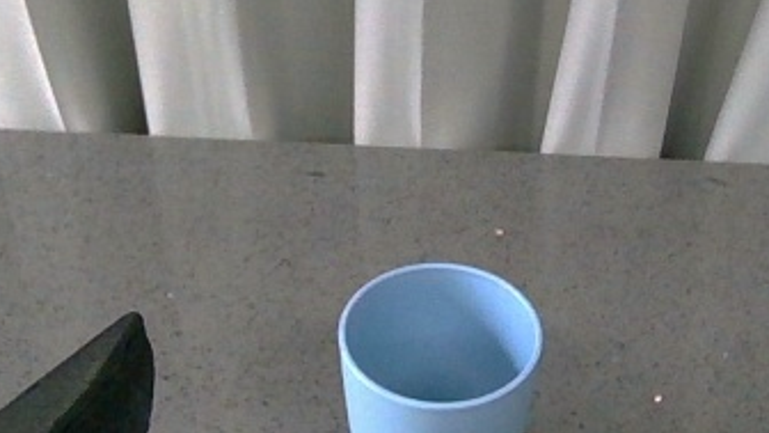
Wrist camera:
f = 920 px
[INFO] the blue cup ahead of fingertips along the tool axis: 9 inches
